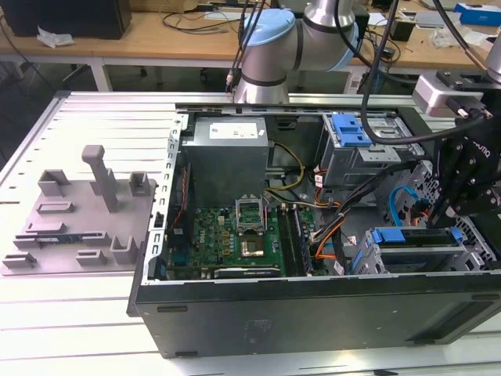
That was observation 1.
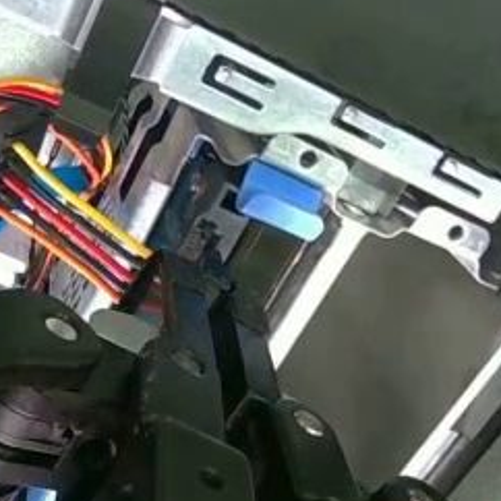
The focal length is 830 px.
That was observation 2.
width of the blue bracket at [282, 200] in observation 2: 0.4 inches
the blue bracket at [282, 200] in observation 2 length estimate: 0.7 inches
